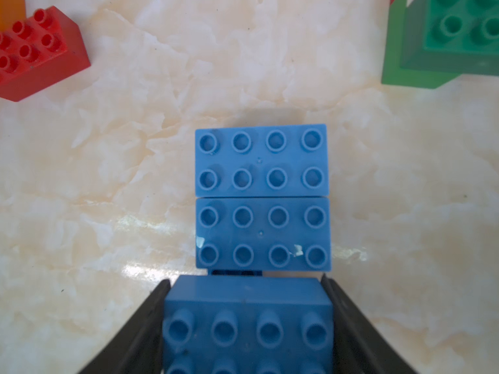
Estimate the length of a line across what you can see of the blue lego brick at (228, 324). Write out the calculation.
Physical size: about 6.1 cm
Edges: (163, 324), (333, 324)
Size in the image = 333 - 163 = 170 px
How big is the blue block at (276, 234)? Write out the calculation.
Physical size: about 6.2 cm
Edges: (196, 234), (330, 234)
Size in the image = 330 - 196 = 134 px
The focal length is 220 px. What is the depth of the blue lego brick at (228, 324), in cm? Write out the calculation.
Distance from the camera = focal length * physical size / size in the image = 220 * 6.1 / 170 = 7.9 cm
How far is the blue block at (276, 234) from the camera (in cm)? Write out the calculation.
Distance from the camera = focal length * physical size / size in the image = 220 * 6.2 / 134 = 10.2 cm
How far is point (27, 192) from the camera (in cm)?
15.7
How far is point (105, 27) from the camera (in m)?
0.158
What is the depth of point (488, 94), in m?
0.133
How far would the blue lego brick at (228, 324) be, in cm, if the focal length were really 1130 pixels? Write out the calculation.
Distance from the camera = focal length * physical size / size in the image = 1130 * 6.1 / 170 = 40.5 cm
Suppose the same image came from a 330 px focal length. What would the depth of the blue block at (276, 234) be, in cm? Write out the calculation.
Distance from the camera = focal length * physical size / size in the image = 330 * 6.2 / 134 = 15.3 cm
